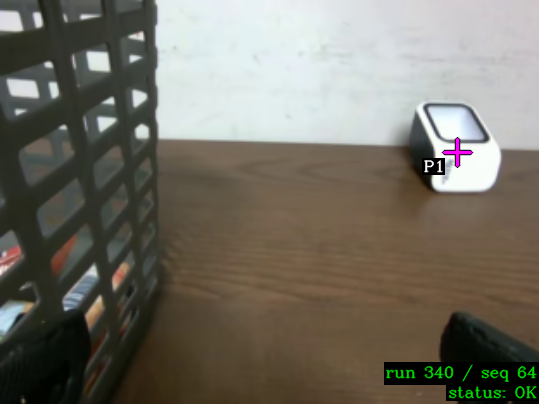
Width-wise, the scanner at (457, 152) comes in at 11.7 cm.
